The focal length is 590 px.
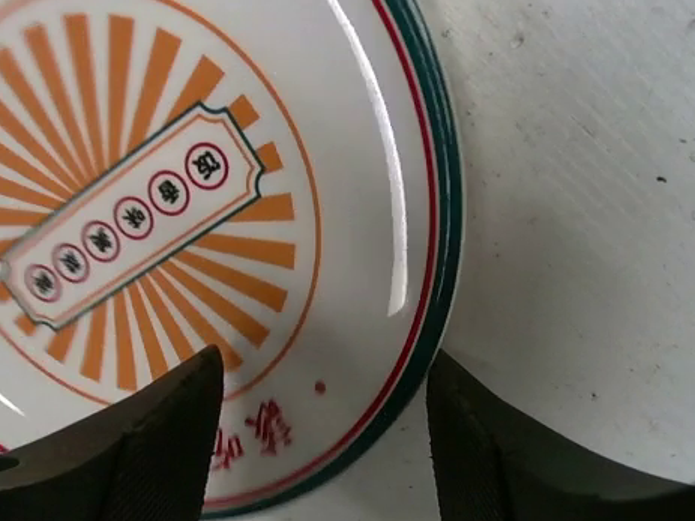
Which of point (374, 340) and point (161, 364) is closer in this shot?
point (374, 340)

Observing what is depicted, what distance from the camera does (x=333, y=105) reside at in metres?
0.128

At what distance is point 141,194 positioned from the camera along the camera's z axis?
148 mm

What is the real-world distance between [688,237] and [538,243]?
0.029 meters

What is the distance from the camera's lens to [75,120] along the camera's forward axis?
147mm

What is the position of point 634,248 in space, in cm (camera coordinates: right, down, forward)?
(6.0, -0.2, 12.2)

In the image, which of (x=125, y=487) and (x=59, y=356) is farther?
(x=59, y=356)

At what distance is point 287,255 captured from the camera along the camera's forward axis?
0.466 feet

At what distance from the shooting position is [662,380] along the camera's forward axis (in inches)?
5.09

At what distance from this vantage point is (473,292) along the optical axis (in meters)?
0.138

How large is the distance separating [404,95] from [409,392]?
70 millimetres

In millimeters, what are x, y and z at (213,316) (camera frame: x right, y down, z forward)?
(-35, 15, 154)

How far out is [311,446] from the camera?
156mm

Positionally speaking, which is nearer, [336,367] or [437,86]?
[437,86]

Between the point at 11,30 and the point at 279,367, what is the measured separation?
10.5 centimetres

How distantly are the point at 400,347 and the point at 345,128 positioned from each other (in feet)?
0.173

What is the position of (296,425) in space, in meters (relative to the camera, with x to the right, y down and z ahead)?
(-0.014, 0.044, 0.156)

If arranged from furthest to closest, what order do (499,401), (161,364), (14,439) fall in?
(14,439), (161,364), (499,401)

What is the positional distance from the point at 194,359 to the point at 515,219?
0.079m

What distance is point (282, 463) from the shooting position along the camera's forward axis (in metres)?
0.160

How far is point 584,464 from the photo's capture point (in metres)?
0.077

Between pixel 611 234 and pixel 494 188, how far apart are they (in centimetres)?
2.6

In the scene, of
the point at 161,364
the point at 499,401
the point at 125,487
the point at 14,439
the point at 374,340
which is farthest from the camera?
the point at 14,439
